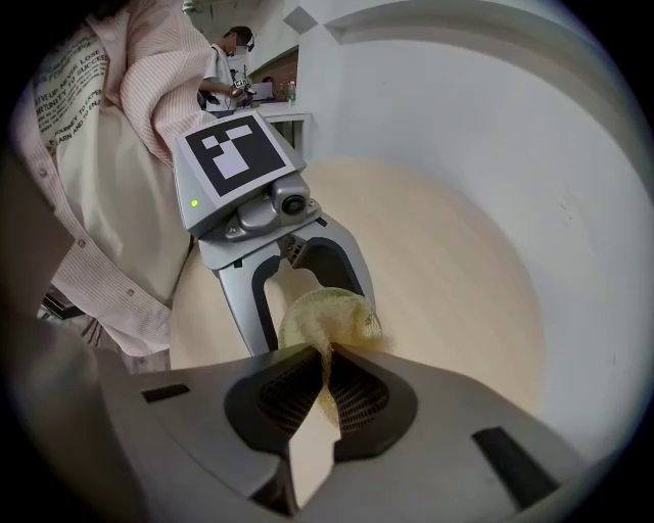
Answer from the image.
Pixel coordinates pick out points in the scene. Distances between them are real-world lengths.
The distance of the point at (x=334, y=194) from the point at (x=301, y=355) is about 0.330m.
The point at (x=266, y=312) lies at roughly 0.105m from the camera.
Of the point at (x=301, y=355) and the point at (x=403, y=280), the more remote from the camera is the point at (x=403, y=280).
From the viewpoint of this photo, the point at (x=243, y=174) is 0.080m away.
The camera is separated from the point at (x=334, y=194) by 0.333m.
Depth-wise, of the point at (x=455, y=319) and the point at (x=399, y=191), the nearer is the point at (x=455, y=319).
